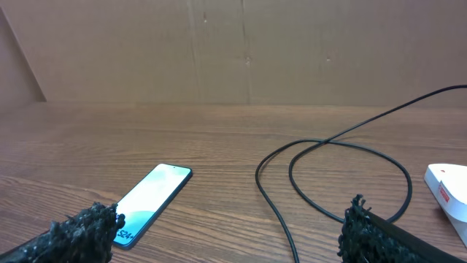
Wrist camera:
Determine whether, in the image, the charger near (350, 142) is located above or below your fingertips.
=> Above
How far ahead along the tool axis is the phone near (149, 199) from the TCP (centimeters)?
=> Around 21.1 centimeters
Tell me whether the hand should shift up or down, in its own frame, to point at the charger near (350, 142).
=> Down
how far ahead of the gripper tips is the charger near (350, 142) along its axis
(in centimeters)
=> Around 32.2 centimeters
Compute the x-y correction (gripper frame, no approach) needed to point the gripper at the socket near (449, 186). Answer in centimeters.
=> Right: 23.9 centimeters, down: 9.3 centimeters
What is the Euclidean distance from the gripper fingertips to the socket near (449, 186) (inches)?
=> Around 11.5 inches
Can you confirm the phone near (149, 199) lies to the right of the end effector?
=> Nope
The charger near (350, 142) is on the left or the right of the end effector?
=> Right
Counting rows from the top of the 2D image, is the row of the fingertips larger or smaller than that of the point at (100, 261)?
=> Smaller
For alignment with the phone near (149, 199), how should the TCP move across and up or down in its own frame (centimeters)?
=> Left: 12.6 centimeters, down: 17.3 centimeters
